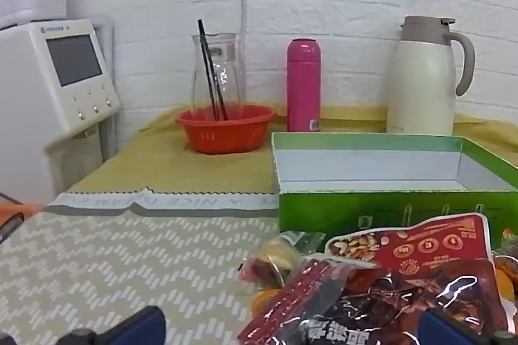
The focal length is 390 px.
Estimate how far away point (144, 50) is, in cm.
73.2
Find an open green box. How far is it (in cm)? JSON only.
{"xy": [413, 202], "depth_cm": 32.5}
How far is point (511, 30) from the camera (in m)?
0.687
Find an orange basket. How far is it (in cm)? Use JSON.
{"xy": [226, 127], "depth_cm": 62.2}
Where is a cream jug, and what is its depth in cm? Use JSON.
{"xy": [427, 78], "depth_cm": 63.8}
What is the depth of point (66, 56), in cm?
57.7
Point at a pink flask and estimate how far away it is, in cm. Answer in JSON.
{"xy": [303, 85], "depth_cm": 68.2}
